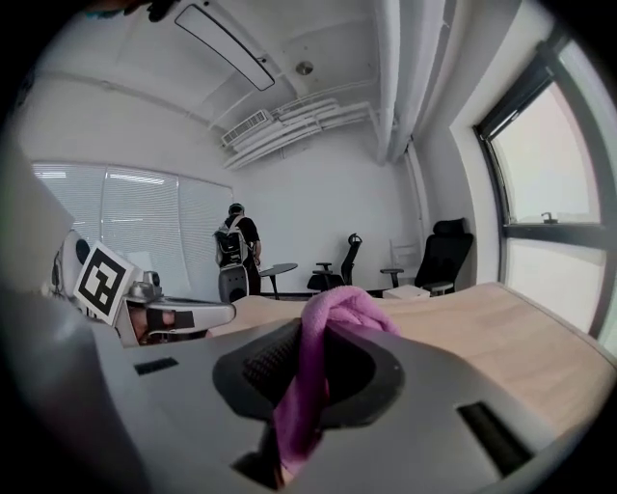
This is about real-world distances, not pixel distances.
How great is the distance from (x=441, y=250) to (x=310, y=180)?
6.793 feet

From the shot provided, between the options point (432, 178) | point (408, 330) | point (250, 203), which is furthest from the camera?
point (250, 203)

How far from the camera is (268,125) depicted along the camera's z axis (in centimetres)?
181.3

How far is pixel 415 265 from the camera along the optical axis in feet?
5.95

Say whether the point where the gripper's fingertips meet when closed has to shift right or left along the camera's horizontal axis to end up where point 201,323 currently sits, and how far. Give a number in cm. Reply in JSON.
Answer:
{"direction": "left", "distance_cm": 10.9}

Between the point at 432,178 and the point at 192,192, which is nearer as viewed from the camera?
the point at 432,178

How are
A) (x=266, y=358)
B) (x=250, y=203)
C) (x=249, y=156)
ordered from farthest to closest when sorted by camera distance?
1. (x=250, y=203)
2. (x=249, y=156)
3. (x=266, y=358)

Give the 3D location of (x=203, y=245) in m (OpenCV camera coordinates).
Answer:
(-1.739, -0.032, 2.038)

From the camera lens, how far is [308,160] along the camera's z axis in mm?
2302

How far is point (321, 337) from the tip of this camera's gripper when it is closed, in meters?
0.02

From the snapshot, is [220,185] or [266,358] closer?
[266,358]

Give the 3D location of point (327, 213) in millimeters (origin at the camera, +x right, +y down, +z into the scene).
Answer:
(248, -536, 2263)

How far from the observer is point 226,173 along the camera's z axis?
249.0 centimetres

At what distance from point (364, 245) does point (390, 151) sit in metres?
1.42

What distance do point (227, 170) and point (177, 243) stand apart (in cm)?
174.5

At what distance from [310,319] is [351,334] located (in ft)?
0.10

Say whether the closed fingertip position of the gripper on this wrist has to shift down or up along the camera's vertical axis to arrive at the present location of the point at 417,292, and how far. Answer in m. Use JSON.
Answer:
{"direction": "down", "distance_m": 0.302}

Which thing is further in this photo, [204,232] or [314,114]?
[204,232]

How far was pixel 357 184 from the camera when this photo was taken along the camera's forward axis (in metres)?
2.06

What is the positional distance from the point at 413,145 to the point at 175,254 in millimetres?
3385

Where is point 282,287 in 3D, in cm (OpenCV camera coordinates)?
(-53.0, 73.2, 261.3)

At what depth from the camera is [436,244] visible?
1.14m

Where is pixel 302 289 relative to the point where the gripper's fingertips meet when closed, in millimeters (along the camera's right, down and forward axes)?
(-158, 692, 2386)

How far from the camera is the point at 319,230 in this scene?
232.4cm

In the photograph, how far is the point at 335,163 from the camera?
2153mm

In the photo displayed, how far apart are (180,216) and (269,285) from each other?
1968mm

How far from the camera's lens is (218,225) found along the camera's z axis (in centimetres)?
232.5
